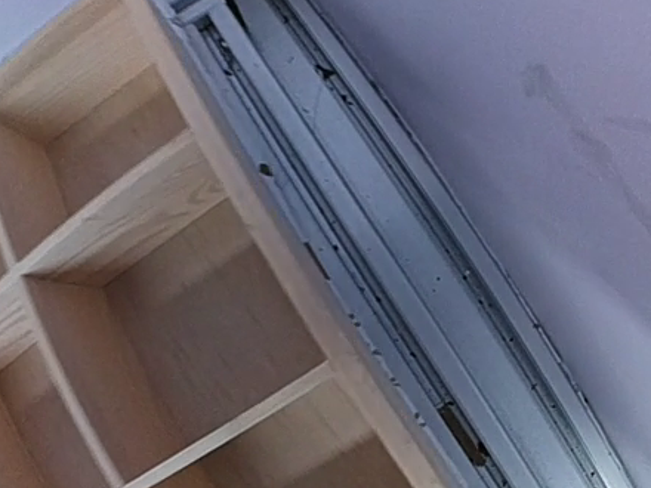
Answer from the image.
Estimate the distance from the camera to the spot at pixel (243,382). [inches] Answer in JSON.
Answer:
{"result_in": 7.0}
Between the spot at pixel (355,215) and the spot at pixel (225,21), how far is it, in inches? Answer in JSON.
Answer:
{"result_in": 4.9}
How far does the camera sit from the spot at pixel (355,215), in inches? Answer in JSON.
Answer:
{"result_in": 9.2}
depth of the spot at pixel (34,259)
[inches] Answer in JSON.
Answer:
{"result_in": 5.5}
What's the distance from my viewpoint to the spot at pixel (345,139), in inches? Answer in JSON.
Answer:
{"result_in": 9.5}
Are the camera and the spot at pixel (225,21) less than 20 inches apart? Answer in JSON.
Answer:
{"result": true}
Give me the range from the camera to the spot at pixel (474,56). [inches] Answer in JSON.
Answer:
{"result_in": 5.1}
